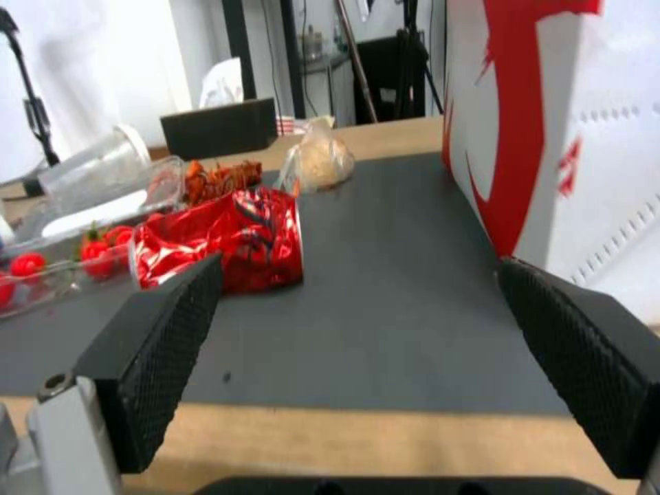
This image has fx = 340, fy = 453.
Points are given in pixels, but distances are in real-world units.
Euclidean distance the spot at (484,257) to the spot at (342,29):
95.7 inches.
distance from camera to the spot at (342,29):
94.1 inches.
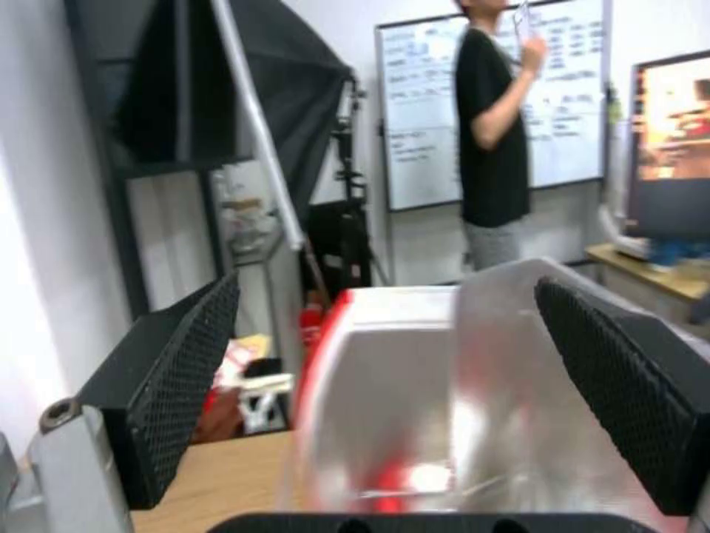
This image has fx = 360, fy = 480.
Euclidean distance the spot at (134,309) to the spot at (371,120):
74.9 inches.
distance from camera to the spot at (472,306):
12.8 inches.
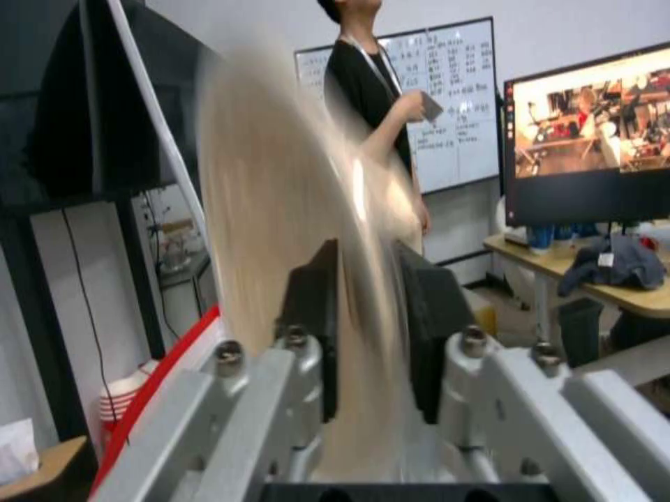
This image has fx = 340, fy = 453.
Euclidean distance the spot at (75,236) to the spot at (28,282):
6.2 inches.
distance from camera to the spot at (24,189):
26.1 inches.
